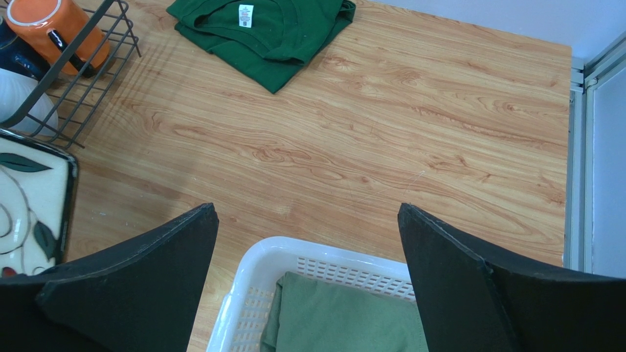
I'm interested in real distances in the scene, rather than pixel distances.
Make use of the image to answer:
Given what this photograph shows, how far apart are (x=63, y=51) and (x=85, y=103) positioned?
0.122m

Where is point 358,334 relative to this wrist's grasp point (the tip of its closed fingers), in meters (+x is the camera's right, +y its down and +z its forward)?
(0.048, 0.135, 0.150)

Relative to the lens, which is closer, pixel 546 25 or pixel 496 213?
pixel 496 213

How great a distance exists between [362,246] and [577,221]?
29.4 cm

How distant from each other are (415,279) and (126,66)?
559 millimetres

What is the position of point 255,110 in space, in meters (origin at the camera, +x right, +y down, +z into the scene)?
(-0.081, -0.097, 0.474)

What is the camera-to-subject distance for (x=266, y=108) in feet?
1.560

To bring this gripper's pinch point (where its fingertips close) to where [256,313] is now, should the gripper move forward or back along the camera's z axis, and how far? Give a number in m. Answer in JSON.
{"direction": "forward", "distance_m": 0.157}

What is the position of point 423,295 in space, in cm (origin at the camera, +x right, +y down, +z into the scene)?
(4.2, 4.4, 11.6)

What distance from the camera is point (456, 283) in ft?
0.297

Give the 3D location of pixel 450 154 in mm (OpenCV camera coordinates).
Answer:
(200, -29, 443)

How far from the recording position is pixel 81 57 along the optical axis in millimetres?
435

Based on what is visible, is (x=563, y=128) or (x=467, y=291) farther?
(x=563, y=128)

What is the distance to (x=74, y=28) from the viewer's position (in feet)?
1.399

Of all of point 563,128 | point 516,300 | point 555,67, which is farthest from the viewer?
point 555,67

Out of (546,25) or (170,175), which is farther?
(546,25)

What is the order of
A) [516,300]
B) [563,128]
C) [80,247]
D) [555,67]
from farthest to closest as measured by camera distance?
[555,67] > [563,128] > [80,247] > [516,300]

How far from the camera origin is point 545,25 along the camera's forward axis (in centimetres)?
49.9

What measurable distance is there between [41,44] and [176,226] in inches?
18.94

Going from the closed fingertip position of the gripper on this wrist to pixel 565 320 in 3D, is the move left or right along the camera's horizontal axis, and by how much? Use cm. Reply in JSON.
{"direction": "right", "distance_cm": 4.5}

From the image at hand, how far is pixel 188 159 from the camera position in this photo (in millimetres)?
446

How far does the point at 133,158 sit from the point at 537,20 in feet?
2.150

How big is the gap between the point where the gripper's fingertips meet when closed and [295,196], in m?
0.274

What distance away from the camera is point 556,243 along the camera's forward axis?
0.395m

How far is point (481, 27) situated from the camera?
53.0 centimetres

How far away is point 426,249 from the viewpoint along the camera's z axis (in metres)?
0.113

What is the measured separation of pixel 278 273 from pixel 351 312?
3.23 inches
